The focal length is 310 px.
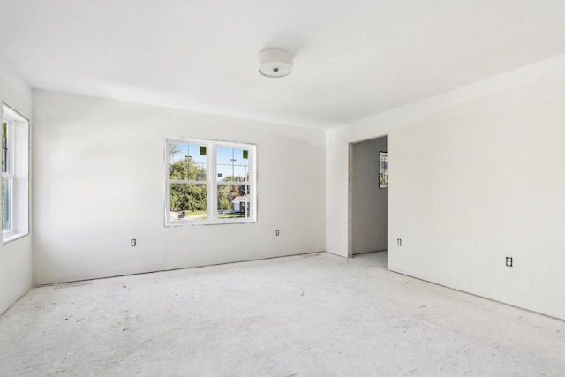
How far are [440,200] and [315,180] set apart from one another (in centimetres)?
241

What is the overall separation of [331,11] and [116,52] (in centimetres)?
190

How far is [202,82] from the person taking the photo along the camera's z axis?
3.47 m

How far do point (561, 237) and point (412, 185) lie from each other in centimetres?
166

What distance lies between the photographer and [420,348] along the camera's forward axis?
2.25 meters

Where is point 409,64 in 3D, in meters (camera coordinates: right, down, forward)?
(1.20, -1.18, 2.95)

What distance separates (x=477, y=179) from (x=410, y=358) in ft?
7.24

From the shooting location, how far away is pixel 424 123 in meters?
4.03

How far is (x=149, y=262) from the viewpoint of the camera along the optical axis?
433 centimetres

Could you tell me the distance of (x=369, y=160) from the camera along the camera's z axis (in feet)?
19.0

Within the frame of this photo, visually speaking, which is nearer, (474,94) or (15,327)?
(15,327)

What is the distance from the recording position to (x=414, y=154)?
4.15 m

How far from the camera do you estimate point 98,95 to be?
12.9 ft

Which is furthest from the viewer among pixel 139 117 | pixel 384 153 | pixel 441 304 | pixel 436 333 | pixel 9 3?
pixel 384 153

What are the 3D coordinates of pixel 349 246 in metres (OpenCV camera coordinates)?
(1.15, 1.01, 5.37)

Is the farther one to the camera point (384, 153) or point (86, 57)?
point (384, 153)

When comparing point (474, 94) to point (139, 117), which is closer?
point (474, 94)

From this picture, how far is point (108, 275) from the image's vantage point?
4.05 meters

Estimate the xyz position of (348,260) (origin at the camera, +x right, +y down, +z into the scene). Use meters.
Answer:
(1.09, 1.19, 5.12)

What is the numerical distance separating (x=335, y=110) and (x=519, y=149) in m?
2.30

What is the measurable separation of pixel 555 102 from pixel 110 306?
4599mm

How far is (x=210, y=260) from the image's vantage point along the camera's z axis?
4.77 metres

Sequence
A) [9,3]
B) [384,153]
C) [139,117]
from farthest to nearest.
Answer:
[384,153] → [139,117] → [9,3]
